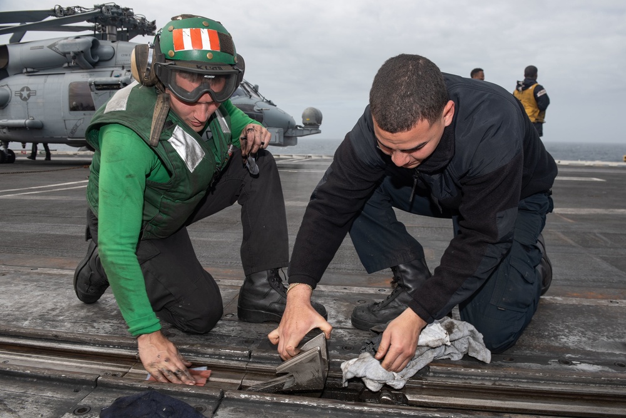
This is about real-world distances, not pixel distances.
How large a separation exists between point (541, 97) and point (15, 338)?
9.09 meters

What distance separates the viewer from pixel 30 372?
2.07 m

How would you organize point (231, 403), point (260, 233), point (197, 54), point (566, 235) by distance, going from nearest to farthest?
point (231, 403), point (197, 54), point (260, 233), point (566, 235)

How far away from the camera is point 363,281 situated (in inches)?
136

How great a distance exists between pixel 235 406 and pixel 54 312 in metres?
1.51

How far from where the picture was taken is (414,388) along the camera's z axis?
2.06 m

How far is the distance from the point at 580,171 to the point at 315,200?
1328 cm

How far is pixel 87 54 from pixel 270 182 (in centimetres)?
1112

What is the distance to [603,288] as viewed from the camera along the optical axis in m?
3.32

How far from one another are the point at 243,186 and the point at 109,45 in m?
11.4

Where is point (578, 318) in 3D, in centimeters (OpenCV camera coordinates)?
(146, 60, 274)

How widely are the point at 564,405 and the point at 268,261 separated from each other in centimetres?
154

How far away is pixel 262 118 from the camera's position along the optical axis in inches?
511

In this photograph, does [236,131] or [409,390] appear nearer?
[409,390]

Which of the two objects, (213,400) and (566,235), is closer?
(213,400)

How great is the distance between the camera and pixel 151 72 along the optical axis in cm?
220

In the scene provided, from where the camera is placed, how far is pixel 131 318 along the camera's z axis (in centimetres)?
198

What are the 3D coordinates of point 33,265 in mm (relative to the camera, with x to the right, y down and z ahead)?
(-2094, 424, 3748)

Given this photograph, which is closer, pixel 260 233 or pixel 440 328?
pixel 440 328

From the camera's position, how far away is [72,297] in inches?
119

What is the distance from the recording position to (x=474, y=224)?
6.61 ft

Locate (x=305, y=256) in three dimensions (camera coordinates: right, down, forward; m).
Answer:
(-0.03, 0.22, 2.32)

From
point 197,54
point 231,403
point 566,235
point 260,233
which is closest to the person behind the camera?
point 231,403
